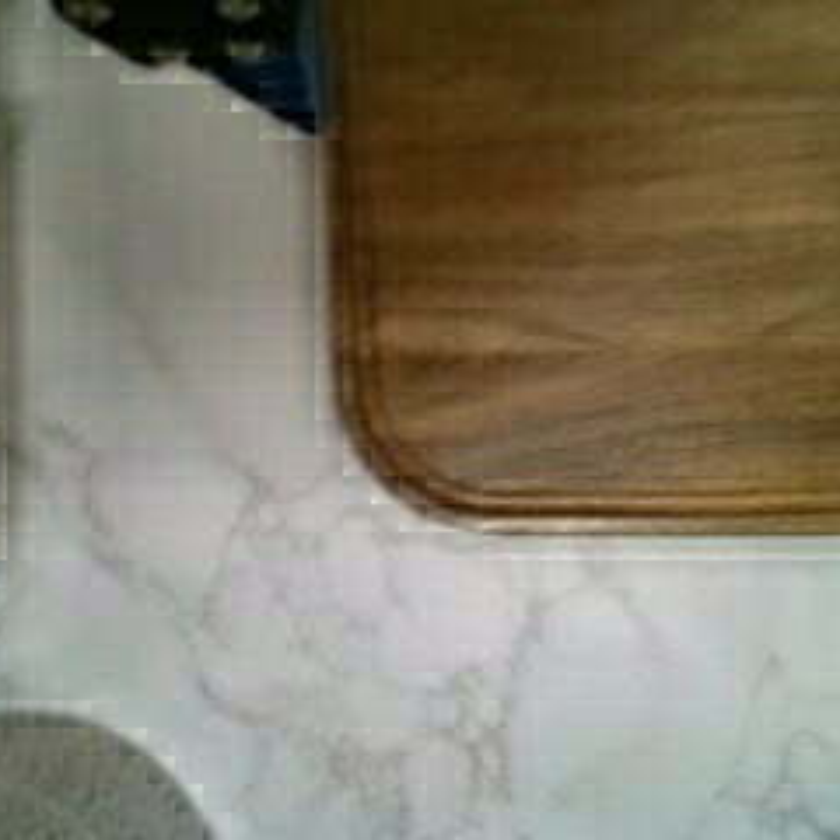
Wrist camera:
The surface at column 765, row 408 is 0.015 meters above the countertop.
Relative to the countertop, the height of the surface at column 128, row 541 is 0.000 meters.
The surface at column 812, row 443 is 0.015 meters above the countertop.
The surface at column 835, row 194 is 0.015 meters above the countertop.
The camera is 0.394 meters above the countertop.
